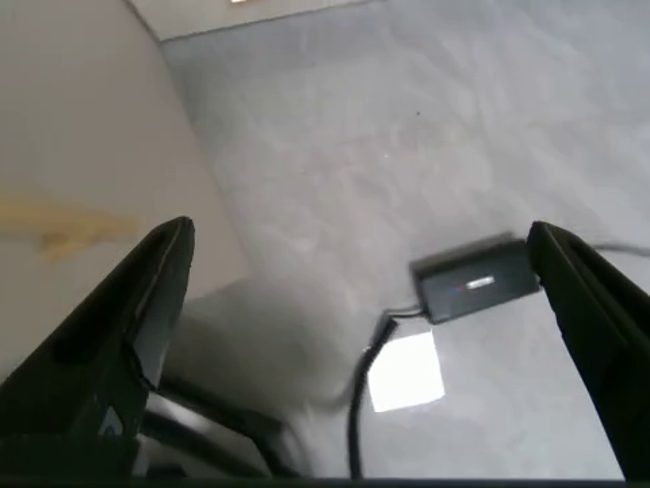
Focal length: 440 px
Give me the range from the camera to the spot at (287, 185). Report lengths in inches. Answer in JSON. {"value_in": 31.0}
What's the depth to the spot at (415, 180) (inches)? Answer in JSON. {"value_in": 31.5}
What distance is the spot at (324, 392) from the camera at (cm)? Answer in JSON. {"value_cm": 77.5}
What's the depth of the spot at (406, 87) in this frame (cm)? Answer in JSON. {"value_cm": 81.7}
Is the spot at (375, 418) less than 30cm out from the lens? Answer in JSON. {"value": false}
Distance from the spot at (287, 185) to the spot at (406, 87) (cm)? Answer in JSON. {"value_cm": 28.8}
